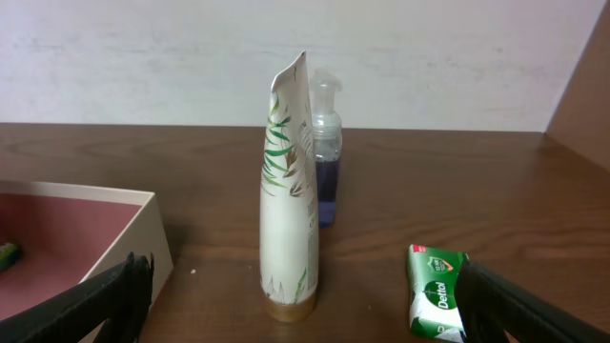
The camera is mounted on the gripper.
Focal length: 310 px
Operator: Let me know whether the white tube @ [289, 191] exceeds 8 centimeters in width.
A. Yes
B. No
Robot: B.
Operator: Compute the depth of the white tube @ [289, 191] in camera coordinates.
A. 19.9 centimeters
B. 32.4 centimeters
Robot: A.
